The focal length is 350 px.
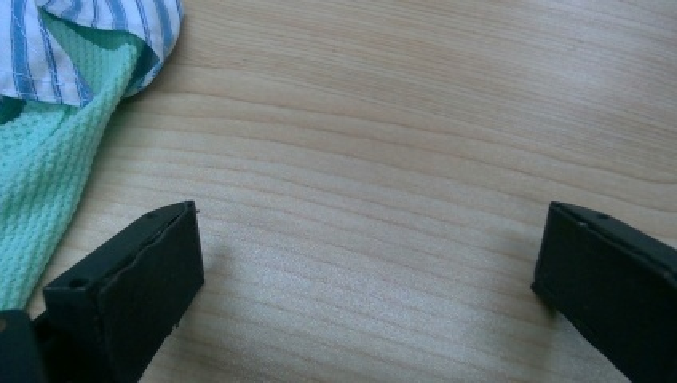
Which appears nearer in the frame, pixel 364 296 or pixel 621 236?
pixel 621 236

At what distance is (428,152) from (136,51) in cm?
10.2

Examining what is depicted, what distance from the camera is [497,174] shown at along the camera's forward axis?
0.359 ft

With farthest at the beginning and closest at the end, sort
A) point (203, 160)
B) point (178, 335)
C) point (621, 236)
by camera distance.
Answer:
point (203, 160) > point (178, 335) > point (621, 236)

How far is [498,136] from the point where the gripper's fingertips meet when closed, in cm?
5.2

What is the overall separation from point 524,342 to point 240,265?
77 mm

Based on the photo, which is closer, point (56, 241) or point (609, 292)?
point (609, 292)

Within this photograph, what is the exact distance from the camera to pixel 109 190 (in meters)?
0.108

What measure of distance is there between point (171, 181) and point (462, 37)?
12.1 centimetres

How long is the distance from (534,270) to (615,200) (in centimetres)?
3.7

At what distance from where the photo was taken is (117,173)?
110 mm

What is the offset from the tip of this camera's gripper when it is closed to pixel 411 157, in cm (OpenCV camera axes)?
(1.5, -1.8, 0.0)

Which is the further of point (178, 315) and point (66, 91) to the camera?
point (66, 91)

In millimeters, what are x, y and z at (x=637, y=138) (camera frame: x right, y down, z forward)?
(101, -18, 116)

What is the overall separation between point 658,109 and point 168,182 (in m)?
0.168

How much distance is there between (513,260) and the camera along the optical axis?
0.318ft

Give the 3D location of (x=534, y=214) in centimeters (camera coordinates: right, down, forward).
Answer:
(5.9, 0.7, 10.3)

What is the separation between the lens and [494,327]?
0.291ft

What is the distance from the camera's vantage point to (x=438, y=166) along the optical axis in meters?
0.111

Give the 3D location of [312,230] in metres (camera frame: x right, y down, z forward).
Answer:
(-0.007, 0.012, 0.101)

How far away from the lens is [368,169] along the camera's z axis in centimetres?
11.0

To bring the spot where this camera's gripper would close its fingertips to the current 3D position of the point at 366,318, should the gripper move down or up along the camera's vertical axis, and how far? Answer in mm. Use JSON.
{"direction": "down", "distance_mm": 26}

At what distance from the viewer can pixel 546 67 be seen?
0.427 feet

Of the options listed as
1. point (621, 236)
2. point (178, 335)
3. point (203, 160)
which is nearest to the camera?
point (621, 236)

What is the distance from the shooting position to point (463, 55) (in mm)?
133

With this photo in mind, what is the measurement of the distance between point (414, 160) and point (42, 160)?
0.109m

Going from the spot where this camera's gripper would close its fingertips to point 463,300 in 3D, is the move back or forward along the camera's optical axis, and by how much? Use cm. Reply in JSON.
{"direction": "back", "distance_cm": 2.0}
